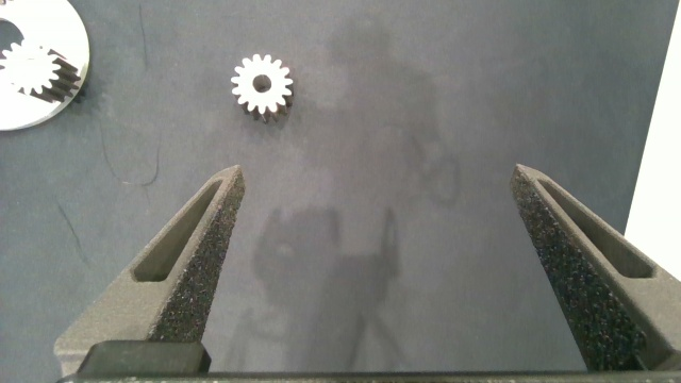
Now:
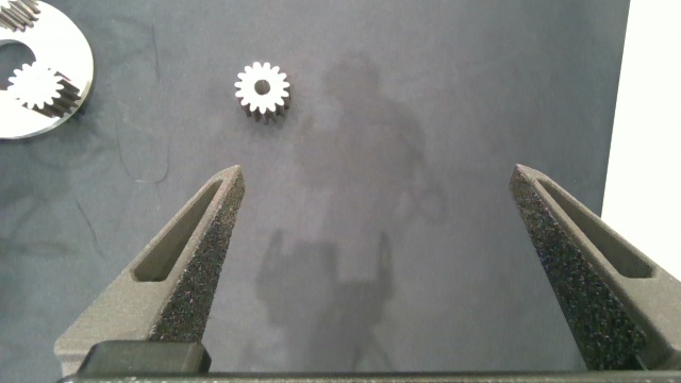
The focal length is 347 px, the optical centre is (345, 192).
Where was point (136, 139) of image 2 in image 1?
[122, 136]
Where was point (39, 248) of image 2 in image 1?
[18, 253]
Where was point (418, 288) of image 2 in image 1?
[424, 306]
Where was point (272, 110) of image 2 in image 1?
[273, 110]
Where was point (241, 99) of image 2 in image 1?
[238, 97]
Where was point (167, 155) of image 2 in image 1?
[156, 155]
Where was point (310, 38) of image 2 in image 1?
[317, 25]
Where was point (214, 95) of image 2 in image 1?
[209, 88]
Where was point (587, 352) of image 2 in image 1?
on the gripper
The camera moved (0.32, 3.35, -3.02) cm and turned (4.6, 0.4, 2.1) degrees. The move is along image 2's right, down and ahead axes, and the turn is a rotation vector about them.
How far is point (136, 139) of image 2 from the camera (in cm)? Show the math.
Match in image 1: (122, 136)
Lens distortion: small
Corrected for the turn = (122, 136) rotated by (-4.6, -0.4, -2.1) degrees = (119, 172)
Shift in y = 172 - 139 = 33 px
Pixels from centre = 172 - 192 = -20 px
Depth = (focal length * move down - pixels from centre * move ahead) / shift = (347 * 3.35 - (-20) * (-3.02)) / 33 = (1162.45 - 60.4) / 33 = 1102.05 / 33 = 33.4 cm
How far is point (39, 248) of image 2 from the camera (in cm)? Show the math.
Match in image 1: (18, 253)
Lens distortion: small
Corrected for the turn = (18, 253) rotated by (-4.6, -0.4, -2.1) degrees = (10, 295)
Shift in y = 295 - 248 = 47 px
Pixels from centre = 295 - 192 = 103 px
Depth = (focal length * move down - pixels from centre * move ahead) / shift = (347 * 3.35 - 103 * (-3.02)) / 47 = (1162.45 - (-311.06)) / 47 = 1473.51 / 47 = 31.4 cm
